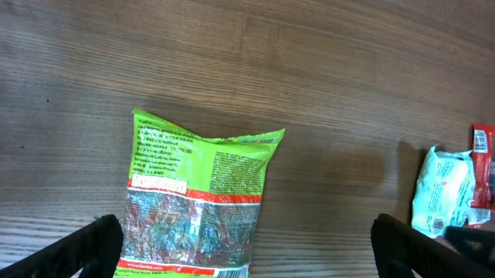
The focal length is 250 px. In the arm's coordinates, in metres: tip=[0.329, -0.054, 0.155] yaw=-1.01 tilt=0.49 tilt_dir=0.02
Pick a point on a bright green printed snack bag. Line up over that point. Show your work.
Bright green printed snack bag: at (201, 201)
Where the gripper would land: (205, 170)
Error right in the picture ≈ -0.004 m
Error up in the picture ≈ -0.028 m
Picture right, in the arm's axes = (cos(yaw), sin(yaw)) = (cos(-1.01), sin(-1.01)) = (0.532, -0.847)
Picture up, in the arm's axes = (-sin(yaw), cos(yaw)) = (0.847, 0.532)
Move = error right × picture right + error up × picture up = -0.004 × (0.532, -0.847) + (-0.028) × (0.847, 0.532) = (-0.026, -0.012) m
Goal = tip + move = (0.329, -0.054) + (-0.026, -0.012) = (0.303, -0.066) m
Distance to move = √((-0.026)² + (-0.012)²) = 0.029 m
Lined up before the move (within 0.02 m)? 0.029 ≥ 0.02, so no
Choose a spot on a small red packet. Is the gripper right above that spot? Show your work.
Small red packet: at (483, 154)
Where the gripper would land: (205, 170)
Error right in the picture ≈ 0.403 m
Error up in the picture ≈ 0.008 m
Picture right, in the arm's axes = (cos(yaw), sin(yaw)) = (cos(-1.01), sin(-1.01)) = (0.532, -0.847)
Picture up, in the arm's axes = (-sin(yaw), cos(yaw)) = (0.847, 0.532)
Move = error right × picture right + error up × picture up = 0.403 × (0.532, -0.847) + 0.008 × (0.847, 0.532) = (0.221, -0.337) m
Goal = tip + move = (0.329, -0.054) + (0.221, -0.337) = (0.550, -0.391) m
Distance to move = √(0.221² + (-0.337)²) = 0.403 m
Lined up (within 0.02 m)? 0.403 ≥ 0.02, so no
